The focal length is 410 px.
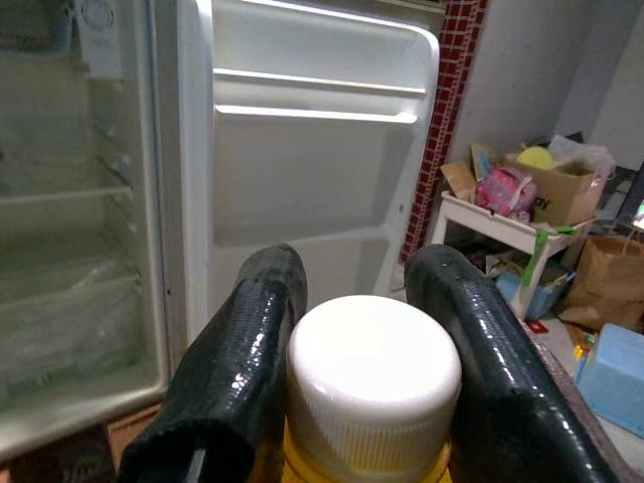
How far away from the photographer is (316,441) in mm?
63

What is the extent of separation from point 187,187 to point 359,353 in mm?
598

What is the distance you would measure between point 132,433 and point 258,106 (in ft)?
2.242

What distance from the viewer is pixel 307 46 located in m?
0.602

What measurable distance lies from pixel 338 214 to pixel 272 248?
0.633 m

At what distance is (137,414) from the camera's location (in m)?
0.819

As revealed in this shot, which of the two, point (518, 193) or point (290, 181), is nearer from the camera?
point (290, 181)

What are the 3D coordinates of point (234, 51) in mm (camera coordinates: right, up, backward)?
(-122, 255, -558)

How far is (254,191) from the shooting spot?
62.2cm

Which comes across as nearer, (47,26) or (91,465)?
(47,26)

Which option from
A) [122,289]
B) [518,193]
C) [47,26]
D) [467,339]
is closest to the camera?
[467,339]

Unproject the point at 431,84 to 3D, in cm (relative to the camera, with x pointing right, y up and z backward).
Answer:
(17.5, 24.7, -65.7)

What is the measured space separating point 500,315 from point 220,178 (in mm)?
552

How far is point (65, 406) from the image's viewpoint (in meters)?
0.776

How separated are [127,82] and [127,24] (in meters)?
0.077

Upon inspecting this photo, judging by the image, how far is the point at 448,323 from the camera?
73 mm

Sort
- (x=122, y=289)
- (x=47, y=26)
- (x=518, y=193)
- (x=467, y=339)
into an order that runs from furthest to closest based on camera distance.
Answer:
(x=518, y=193) → (x=122, y=289) → (x=47, y=26) → (x=467, y=339)

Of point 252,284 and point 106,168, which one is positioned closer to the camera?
point 252,284

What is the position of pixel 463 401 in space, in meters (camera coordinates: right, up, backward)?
(0.022, -0.027, -0.065)

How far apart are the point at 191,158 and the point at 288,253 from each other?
0.536 meters

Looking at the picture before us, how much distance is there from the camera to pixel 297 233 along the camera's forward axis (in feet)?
2.280

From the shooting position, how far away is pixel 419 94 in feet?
2.165

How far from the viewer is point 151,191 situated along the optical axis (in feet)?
2.006
